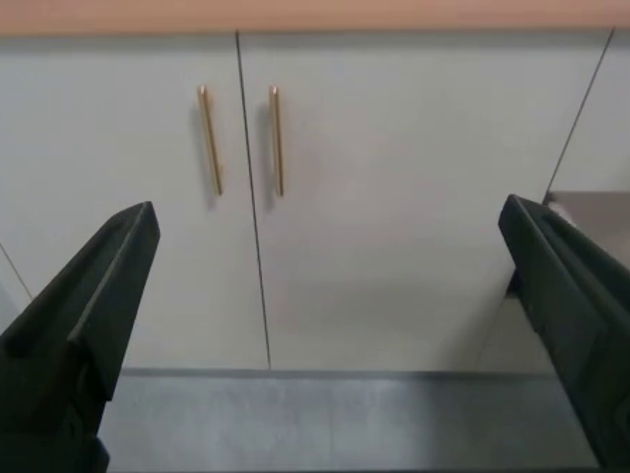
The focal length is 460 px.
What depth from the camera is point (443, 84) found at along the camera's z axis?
1.670ft

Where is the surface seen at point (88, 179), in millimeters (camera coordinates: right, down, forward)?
(-290, -74, 585)

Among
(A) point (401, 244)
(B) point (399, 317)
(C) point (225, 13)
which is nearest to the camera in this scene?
(C) point (225, 13)

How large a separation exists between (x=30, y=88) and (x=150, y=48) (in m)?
0.152

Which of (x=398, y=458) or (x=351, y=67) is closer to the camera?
(x=351, y=67)

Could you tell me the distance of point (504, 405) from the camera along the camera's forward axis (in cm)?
93.8

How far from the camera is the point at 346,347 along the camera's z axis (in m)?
0.840

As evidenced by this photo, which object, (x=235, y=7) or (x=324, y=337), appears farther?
(x=324, y=337)

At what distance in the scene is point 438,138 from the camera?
555mm

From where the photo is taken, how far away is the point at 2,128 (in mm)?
535

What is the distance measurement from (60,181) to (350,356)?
0.562m

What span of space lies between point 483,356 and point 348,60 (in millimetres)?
621

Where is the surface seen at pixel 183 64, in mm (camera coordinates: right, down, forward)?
(-140, -183, 487)

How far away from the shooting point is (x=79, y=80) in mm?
497

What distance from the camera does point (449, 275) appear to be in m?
0.719

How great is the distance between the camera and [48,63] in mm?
484

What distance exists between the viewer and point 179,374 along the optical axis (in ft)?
3.174

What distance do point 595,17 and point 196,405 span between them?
88.8 centimetres

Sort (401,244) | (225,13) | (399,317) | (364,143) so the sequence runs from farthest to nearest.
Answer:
(399,317) > (401,244) > (364,143) > (225,13)

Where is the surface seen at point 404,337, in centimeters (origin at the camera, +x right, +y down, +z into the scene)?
(15.7, 17.8, 82.3)

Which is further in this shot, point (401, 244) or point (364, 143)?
point (401, 244)

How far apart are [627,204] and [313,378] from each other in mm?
638

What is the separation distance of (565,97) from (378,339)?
0.482 metres
